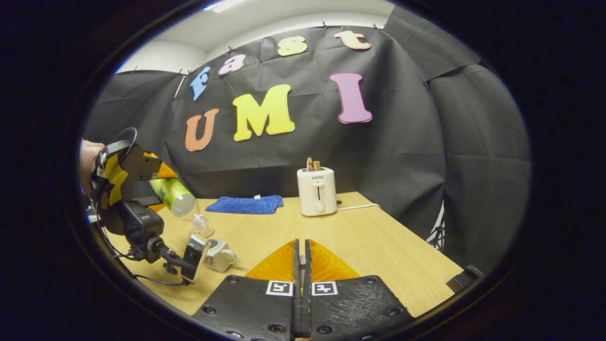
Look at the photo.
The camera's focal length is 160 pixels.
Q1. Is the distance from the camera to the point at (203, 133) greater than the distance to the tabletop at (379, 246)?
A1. yes

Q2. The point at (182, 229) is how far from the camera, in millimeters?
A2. I'd estimate 408 mm.

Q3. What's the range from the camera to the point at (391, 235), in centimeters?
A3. Somewhere near 31.3 cm.

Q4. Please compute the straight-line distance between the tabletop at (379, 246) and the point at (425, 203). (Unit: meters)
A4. My estimate is 0.552 m.

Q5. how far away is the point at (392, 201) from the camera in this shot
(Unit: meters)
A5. 0.678 m from the camera.

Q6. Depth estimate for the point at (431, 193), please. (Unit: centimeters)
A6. 56.9 cm or so.

